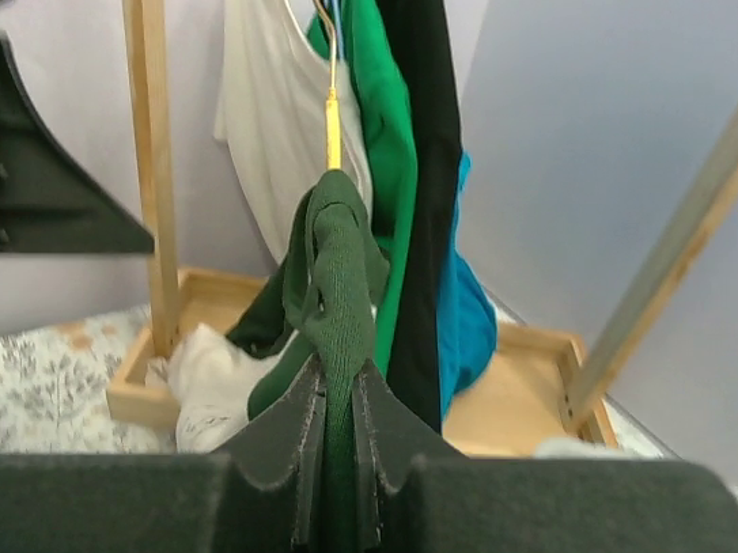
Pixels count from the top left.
Prompt: Give me the depth of the surface at column 79, row 219. Report lengths in cm. A rough figure will do. Tell me briefly.
Response: About 27 cm.

Prompt: The surface at column 533, row 440 is how far from the camera? Report lengths in cm. A rough figure will do. Tell me briefly.
Response: The depth is 65 cm.

Prompt: Who is nearer to the camera, the surface at column 65, row 419 or the surface at column 295, row 46? Tell me briefly.
Response: That would be the surface at column 295, row 46.

Prompt: How far from the surface at column 295, row 46 is the surface at column 79, row 219? Report lengths in cm. A rough figure will do. Tell me briefly.
Response: Around 25 cm, point to point.

Prompt: The surface at column 148, row 60 and the surface at column 241, row 305: which of them is farther from the lens? Tell me briefly.
Response: the surface at column 241, row 305

Prompt: Is the surface at column 731, row 146 less than 30 cm away from where the picture was taken?
Response: No.

Prompt: How much distance lies between the surface at column 731, row 146 and the surface at column 65, row 419, point to point? Report lengths in cm. A rough figure will do. Tell me briefly.
Response: Somewhere around 70 cm.

Prompt: Using depth, how far is the surface at column 241, row 305 from the surface at column 148, row 60? Report lengths in cm. A rough figure will do. Tell me briefly.
Response: 38 cm or so.

